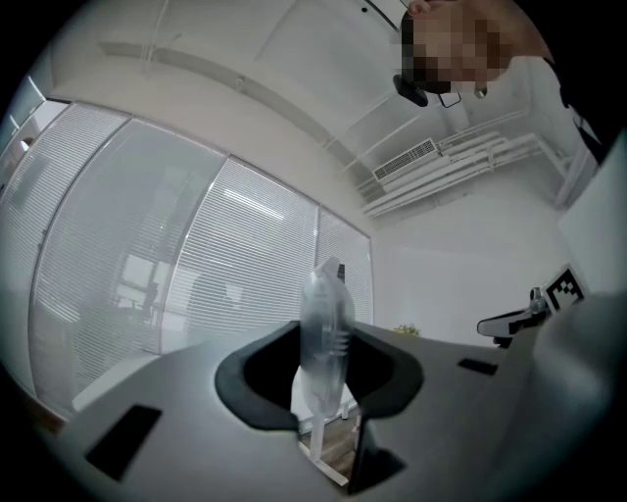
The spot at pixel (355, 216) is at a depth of 78.0in.
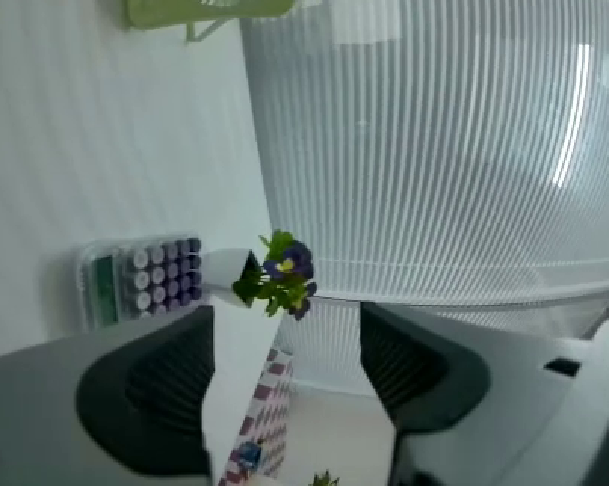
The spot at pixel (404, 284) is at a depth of 25.9in.
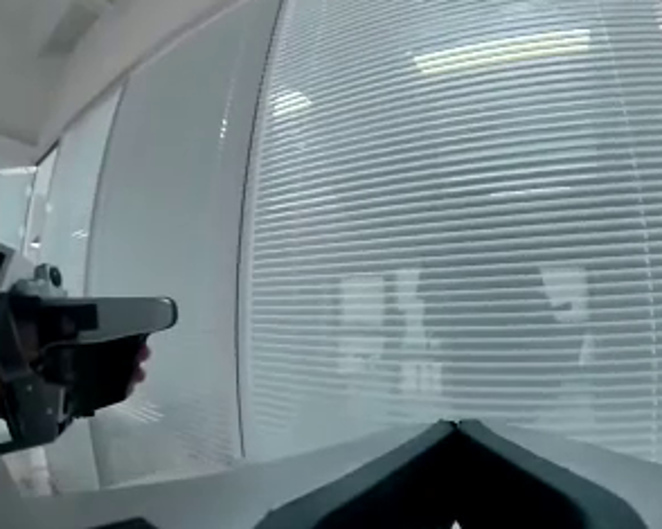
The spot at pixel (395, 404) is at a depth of 24.8in.
